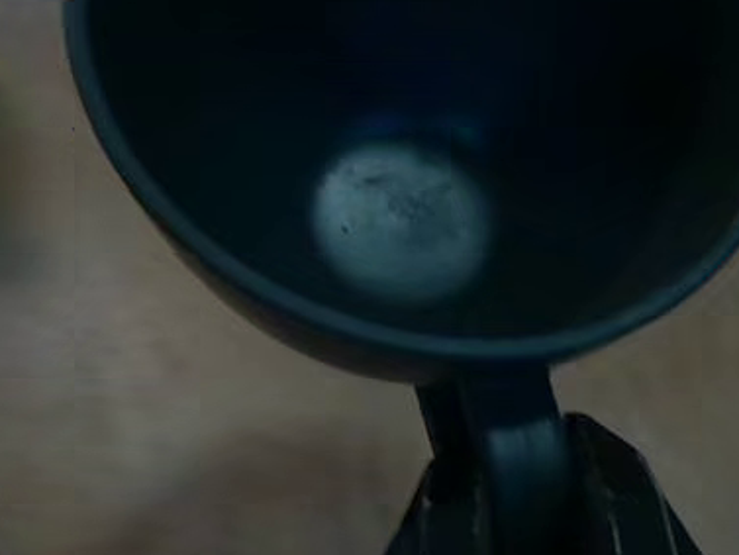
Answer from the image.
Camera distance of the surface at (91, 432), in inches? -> 10.3
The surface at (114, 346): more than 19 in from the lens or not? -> No
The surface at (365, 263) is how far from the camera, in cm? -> 15.5
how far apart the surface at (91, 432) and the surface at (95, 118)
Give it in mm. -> 196
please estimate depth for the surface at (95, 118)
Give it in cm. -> 8.7
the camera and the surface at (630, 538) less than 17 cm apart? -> Yes
